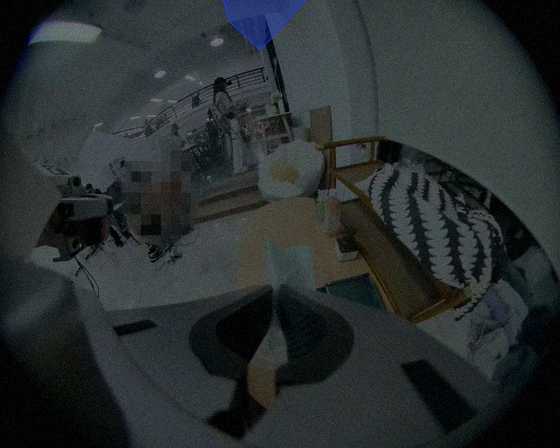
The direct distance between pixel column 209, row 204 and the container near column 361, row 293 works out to 2231 millimeters.
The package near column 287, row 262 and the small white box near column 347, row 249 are 403 millimeters apart.
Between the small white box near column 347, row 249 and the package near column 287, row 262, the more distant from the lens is the small white box.
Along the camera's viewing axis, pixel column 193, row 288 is 1034 millimeters out.
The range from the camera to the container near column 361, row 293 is 316 millimeters.
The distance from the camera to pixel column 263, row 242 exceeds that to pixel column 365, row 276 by 304 millimeters.
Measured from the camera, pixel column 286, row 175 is 1592 millimeters away.
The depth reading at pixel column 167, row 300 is 954 millimeters.
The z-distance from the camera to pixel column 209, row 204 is 2019 millimeters.
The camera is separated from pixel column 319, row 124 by 1244 millimeters.
